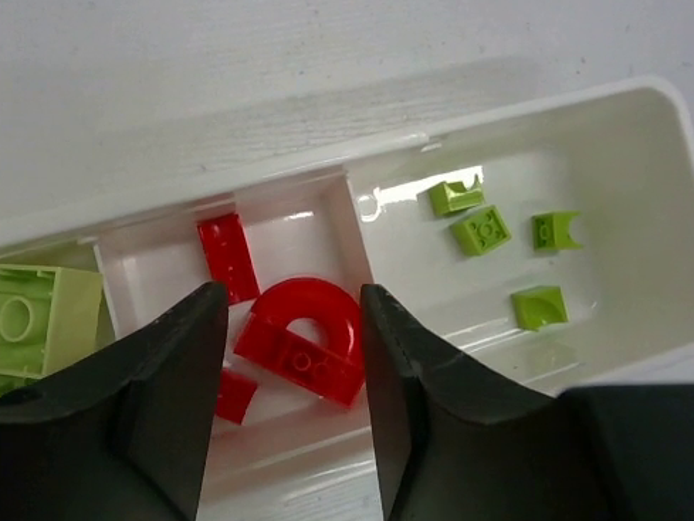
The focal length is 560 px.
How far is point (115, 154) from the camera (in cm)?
22.0
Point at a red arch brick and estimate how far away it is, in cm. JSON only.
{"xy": [305, 338], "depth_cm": 21.4}
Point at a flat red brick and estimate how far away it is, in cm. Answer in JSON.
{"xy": [227, 256], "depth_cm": 20.5}
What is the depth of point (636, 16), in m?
0.267
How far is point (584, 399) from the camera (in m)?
0.034
